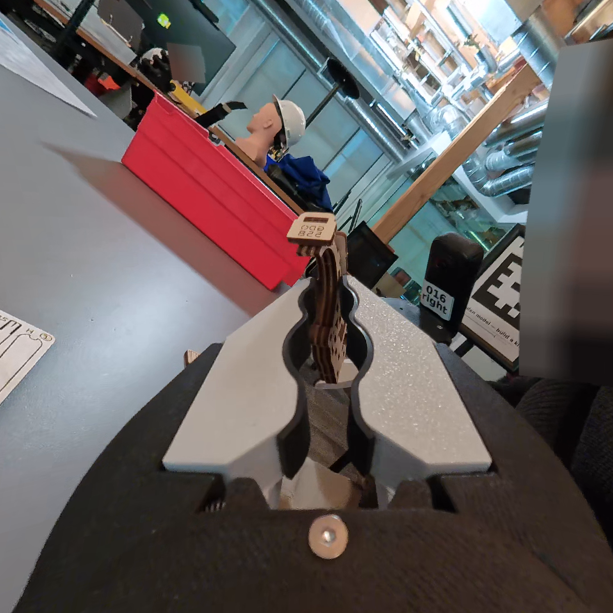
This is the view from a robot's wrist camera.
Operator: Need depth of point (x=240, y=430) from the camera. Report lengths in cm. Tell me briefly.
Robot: Maybe 7.1cm.
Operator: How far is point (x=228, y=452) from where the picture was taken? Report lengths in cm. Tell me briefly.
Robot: Around 6.7cm.
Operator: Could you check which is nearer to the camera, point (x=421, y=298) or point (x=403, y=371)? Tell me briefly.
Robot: Going with point (x=403, y=371).
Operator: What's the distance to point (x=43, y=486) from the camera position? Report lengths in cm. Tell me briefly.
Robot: That's 12.1cm.
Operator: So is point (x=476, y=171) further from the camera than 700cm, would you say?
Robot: No
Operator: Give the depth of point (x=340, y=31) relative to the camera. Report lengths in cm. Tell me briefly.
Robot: Close to 453.6cm.
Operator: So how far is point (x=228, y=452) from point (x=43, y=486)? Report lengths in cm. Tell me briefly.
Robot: 9.8cm or so.
